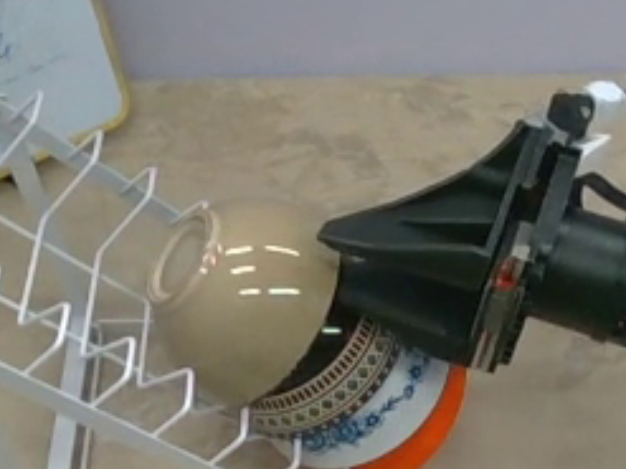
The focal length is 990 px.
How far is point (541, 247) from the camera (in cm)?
42.9
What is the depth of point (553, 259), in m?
0.443
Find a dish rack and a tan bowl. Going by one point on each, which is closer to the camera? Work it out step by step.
Dish rack: at (34, 320), depth ≈ 67.0 cm
Tan bowl: at (242, 282), depth ≈ 47.9 cm
Comparison: 47.9 < 67.0
Answer: tan bowl
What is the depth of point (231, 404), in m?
0.499
